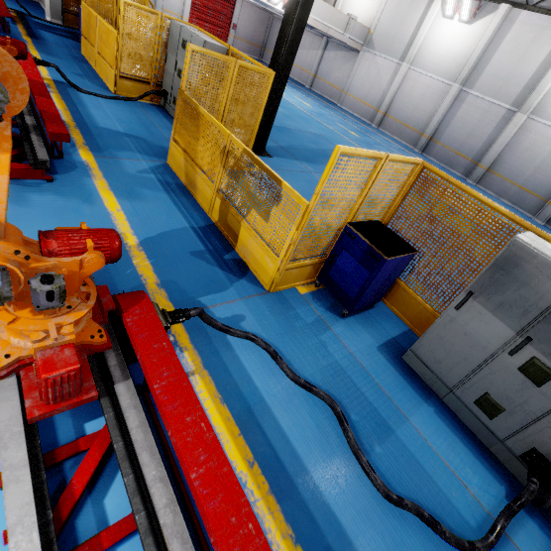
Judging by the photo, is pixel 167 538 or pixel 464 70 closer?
pixel 167 538

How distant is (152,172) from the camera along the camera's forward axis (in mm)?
6126

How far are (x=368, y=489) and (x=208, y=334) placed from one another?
2217 mm

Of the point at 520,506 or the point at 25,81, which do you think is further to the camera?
the point at 520,506

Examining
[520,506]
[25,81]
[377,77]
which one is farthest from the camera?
[377,77]

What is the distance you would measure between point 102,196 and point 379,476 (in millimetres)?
5265

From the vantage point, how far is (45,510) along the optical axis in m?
2.05

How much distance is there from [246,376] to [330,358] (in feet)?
3.91

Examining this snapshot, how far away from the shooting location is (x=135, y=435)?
2392 mm

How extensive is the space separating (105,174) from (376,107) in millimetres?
21745

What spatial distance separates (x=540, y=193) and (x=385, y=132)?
33.2 feet

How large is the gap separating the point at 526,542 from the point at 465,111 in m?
20.8

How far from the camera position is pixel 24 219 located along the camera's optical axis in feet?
13.5

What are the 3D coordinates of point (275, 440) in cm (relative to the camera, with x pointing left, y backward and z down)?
(0, -311, 156)

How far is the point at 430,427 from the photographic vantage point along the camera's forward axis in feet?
12.6

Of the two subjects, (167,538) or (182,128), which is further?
(182,128)

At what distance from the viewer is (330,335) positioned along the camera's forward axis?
14.6ft

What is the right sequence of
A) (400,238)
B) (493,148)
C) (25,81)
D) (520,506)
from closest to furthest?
1. (25,81)
2. (520,506)
3. (400,238)
4. (493,148)

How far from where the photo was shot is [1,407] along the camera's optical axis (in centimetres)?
224

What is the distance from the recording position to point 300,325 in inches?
173

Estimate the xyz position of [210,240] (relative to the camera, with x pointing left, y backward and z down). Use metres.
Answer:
(1.05, -5.14, -0.58)

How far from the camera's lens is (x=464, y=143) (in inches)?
710

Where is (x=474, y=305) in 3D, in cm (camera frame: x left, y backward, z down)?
(-235, -371, 35)
